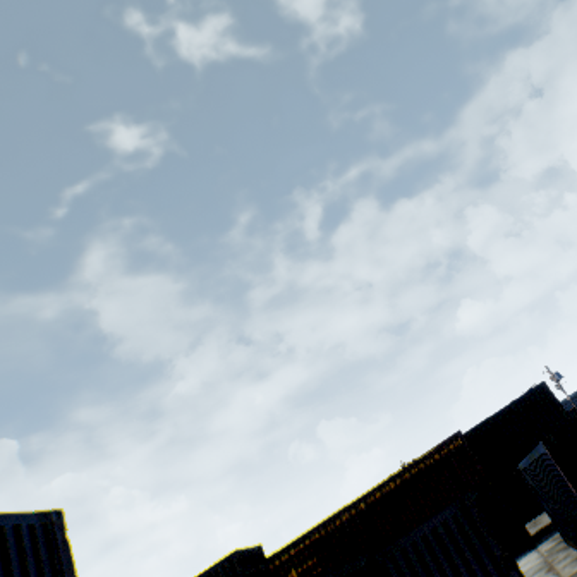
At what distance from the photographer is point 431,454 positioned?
2923 centimetres

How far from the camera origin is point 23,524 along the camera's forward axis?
954cm

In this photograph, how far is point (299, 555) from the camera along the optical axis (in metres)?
30.1

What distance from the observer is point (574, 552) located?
707 inches

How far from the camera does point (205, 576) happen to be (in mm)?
23513

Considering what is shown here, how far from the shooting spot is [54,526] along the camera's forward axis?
10.0 metres

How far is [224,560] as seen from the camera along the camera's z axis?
23424 mm
